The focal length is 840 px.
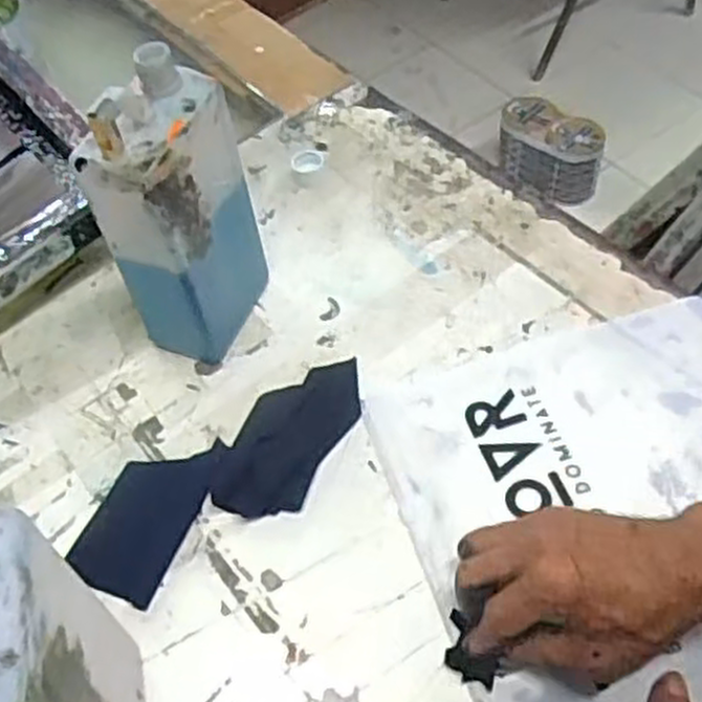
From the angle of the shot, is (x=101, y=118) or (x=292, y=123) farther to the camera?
(x=292, y=123)

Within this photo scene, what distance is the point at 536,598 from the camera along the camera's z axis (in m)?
0.43

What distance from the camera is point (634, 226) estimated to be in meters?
1.39

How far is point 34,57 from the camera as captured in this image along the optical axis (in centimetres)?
83.2

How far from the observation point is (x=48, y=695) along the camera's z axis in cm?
35.0

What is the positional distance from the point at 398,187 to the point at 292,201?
90mm

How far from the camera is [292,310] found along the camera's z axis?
635 mm

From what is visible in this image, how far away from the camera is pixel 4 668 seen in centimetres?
31.1

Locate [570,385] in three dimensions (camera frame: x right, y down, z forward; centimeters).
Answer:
(14.8, 2.3, 57.8)

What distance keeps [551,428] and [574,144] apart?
1.19 metres

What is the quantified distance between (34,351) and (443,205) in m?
0.35

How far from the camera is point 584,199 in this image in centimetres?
174.5

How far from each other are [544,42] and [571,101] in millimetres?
238

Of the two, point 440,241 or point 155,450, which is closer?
point 155,450

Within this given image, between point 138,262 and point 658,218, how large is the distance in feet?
3.30

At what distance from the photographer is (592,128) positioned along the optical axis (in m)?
1.61

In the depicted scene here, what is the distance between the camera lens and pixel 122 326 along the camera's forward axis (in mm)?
642

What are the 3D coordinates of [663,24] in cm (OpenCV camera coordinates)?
(74.1, -77.5, 200.7)

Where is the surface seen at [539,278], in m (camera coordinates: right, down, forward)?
(0.140, -0.055, 0.633)

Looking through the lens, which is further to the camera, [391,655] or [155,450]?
[155,450]

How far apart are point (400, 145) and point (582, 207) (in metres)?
1.12

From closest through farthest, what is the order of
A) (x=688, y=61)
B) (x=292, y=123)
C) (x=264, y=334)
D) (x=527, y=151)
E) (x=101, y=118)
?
(x=101, y=118) < (x=264, y=334) < (x=292, y=123) < (x=527, y=151) < (x=688, y=61)

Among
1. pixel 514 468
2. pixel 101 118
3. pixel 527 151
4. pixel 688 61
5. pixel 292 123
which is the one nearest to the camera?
pixel 101 118
